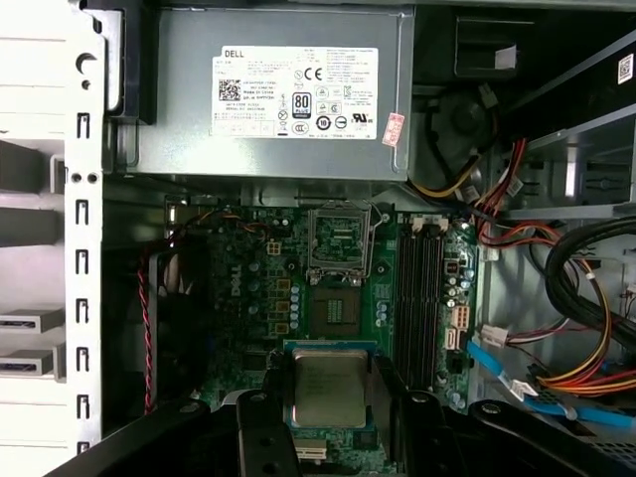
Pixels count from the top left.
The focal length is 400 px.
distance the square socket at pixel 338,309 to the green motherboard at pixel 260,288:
6.7 cm
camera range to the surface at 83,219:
17.3 cm
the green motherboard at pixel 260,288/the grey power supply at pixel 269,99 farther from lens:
the green motherboard
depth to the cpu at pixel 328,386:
15.9 cm
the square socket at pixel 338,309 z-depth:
33.2 cm
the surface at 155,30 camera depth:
18.2 cm
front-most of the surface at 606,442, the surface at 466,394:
the surface at 606,442
